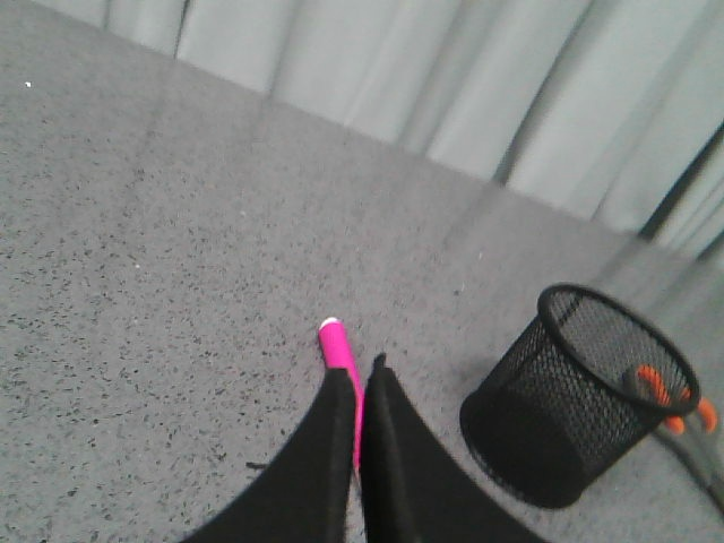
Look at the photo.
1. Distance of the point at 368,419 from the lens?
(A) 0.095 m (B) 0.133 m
(A) 0.095 m
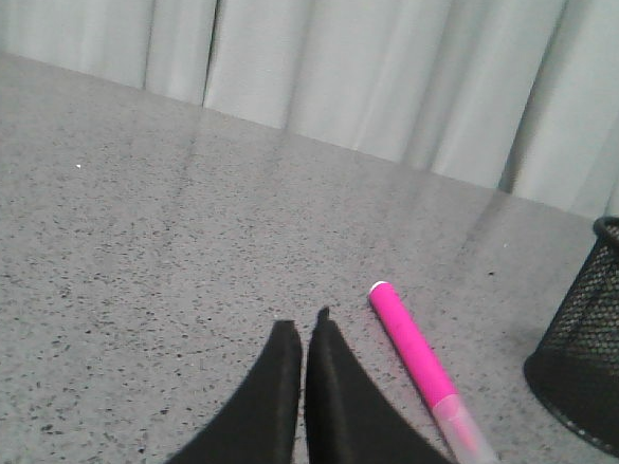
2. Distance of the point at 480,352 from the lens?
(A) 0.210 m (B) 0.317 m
(B) 0.317 m
